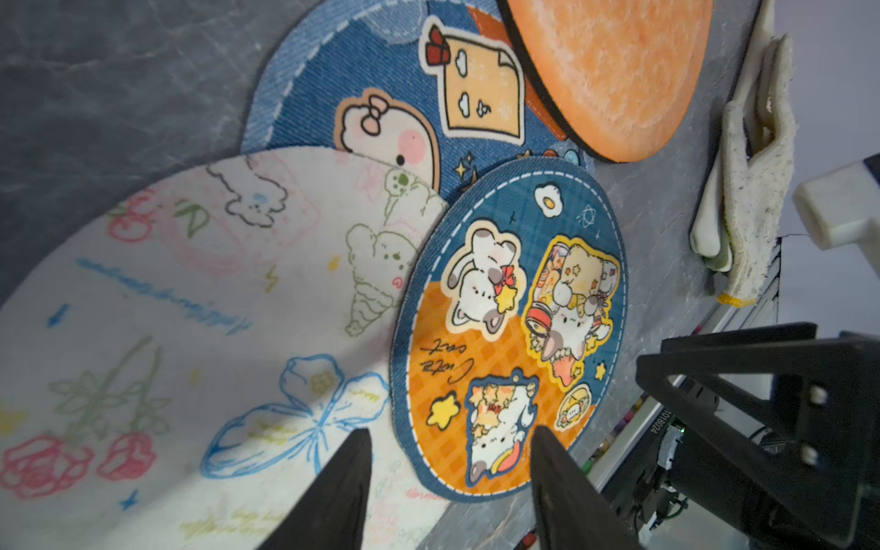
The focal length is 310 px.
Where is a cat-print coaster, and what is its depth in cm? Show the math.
Pixel: (509, 332)
Edge pixels: (468, 501), (552, 159)
Span in the image = √((552 − 468)² + (501 − 159)²) = 352 px
Physical span ≈ 17.1 cm
Depth = focal length × physical span / span in the image = 310 × 17.1 / 352 = 15.1 cm
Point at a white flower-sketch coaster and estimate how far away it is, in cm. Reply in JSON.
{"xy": [190, 310], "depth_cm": 9.2}
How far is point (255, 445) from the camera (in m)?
0.107
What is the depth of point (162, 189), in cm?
8.5
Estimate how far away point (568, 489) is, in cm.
6.9
